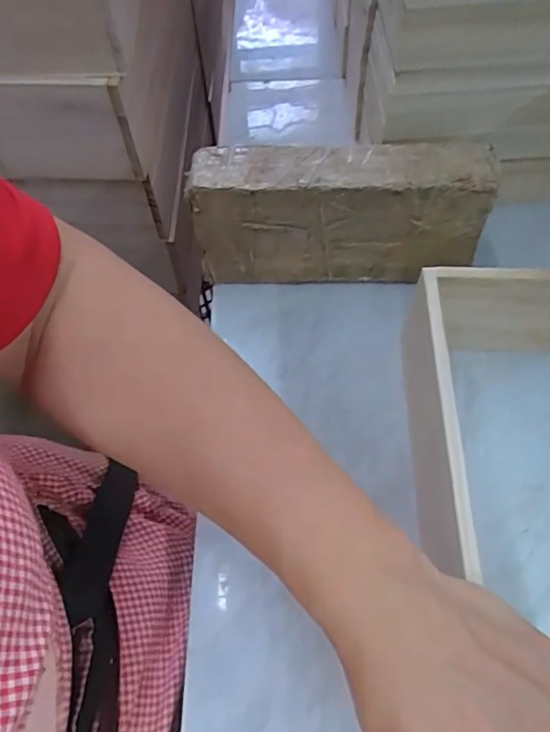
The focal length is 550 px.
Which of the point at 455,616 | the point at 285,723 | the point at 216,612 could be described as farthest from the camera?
the point at 216,612

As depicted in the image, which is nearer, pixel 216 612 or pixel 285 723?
pixel 285 723

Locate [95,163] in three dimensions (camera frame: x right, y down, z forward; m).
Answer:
(-0.150, -0.169, 0.456)

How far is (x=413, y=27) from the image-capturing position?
0.330m

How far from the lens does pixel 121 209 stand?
510mm

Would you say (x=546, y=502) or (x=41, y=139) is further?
(x=41, y=139)

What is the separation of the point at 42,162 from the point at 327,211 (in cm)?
25.1

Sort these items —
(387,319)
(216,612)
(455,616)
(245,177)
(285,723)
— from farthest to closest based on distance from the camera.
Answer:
(387,319), (245,177), (216,612), (285,723), (455,616)

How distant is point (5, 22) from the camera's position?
0.350 m

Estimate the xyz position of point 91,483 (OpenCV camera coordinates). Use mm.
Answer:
(-132, 85, 395)

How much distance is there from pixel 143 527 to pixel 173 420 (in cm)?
17.4

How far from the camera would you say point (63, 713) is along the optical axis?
0.249 meters

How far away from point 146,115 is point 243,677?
601mm

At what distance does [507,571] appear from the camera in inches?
13.05

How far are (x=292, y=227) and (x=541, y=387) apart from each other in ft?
0.708

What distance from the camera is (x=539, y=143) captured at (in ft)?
1.345

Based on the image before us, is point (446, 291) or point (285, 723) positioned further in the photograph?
point (446, 291)

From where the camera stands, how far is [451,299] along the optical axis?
363 mm

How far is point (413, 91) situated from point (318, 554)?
0.304 meters

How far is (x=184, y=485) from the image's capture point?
9.67 inches

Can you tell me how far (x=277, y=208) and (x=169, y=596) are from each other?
27.0 cm

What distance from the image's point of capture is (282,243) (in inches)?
15.91

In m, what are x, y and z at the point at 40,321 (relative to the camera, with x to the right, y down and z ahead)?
(-0.101, -0.019, 0.236)
